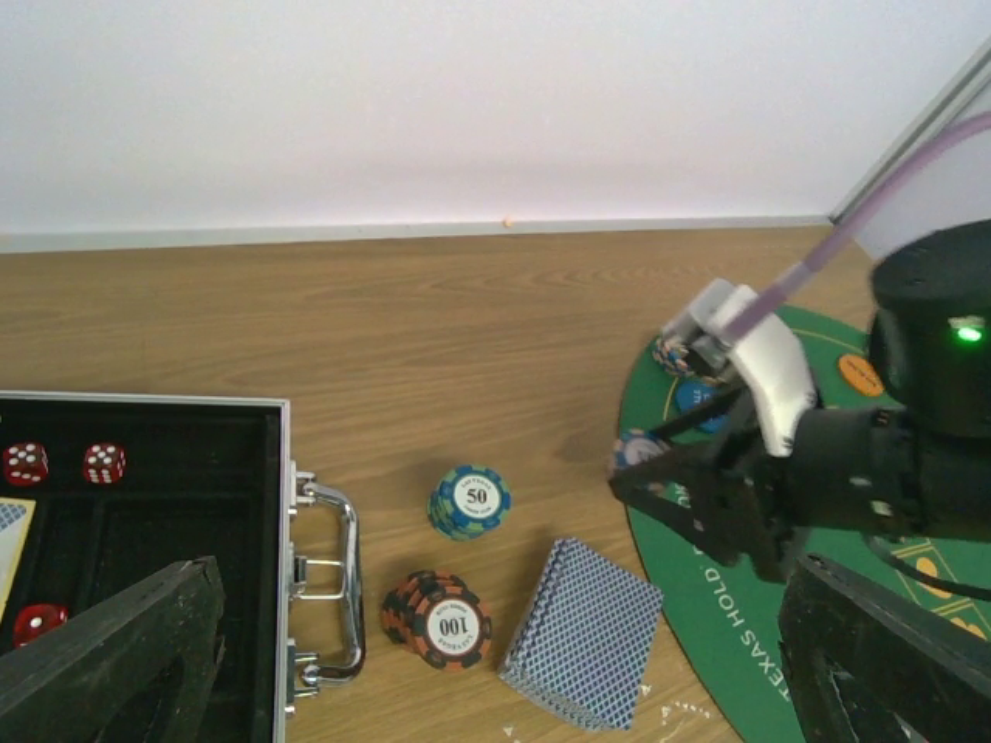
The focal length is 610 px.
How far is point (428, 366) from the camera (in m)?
0.443
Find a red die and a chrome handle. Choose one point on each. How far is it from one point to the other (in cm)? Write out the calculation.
Red die: pixel (25, 460), depth ≈ 30.1 cm
Chrome handle: pixel (312, 494), depth ≈ 33.1 cm
Difference in the image plane ≈ 13.8 cm
Depth difference = 33.1 − 30.1 = 3.0 cm
Distance = √(difference in the image plane² + depth difference²) = √(13.8² + 3.0²) = 14.1 cm
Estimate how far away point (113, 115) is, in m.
0.388
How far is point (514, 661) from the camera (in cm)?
31.1
